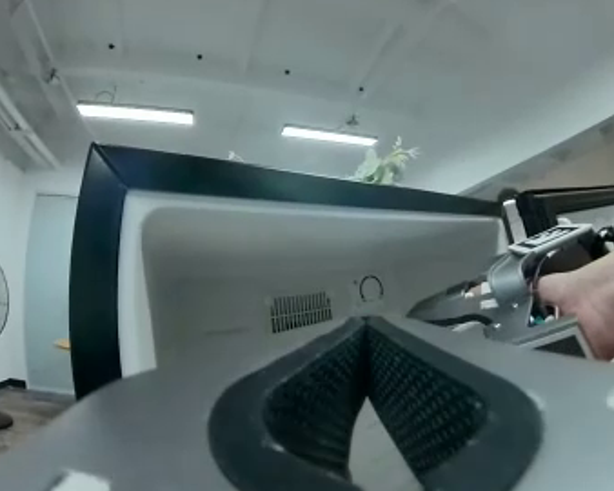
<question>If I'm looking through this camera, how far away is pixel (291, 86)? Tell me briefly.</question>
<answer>The camera is separated from pixel (291, 86) by 3.58 m.</answer>
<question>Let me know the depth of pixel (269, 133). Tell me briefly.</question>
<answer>From the lens, pixel (269, 133) is about 4.63 m away.</answer>
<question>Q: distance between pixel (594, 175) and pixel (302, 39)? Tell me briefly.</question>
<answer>Pixel (594, 175) and pixel (302, 39) are 4.84 m apart.</answer>
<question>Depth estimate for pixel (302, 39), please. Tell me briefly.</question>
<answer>Pixel (302, 39) has a depth from the camera of 2.76 m.</answer>
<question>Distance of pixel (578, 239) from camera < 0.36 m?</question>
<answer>Yes.</answer>
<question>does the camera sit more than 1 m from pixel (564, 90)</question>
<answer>Yes.</answer>
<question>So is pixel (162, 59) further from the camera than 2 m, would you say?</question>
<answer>Yes.</answer>
